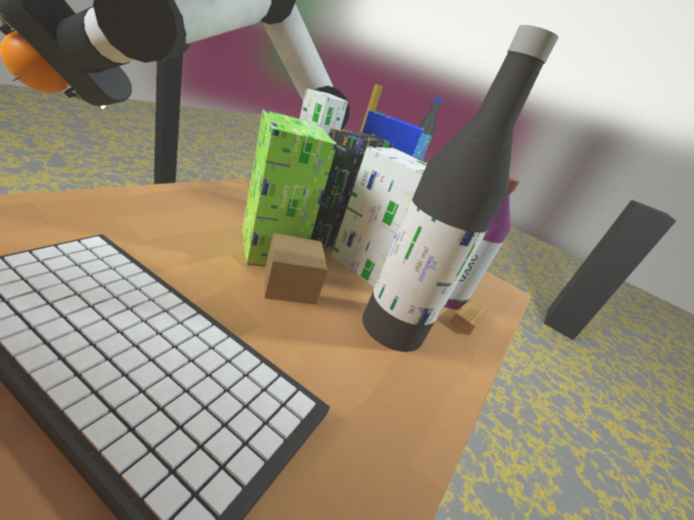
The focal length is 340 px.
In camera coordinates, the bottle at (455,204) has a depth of 28 cm.
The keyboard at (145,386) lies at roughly 23 cm from the camera.
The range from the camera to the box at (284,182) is 37 cm.
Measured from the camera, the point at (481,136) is 27 cm away.
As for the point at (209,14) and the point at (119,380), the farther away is the point at (209,14).
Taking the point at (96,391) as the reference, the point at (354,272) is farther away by 25 cm.
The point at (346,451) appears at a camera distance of 25 cm.
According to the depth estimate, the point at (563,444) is 154 cm from the camera.
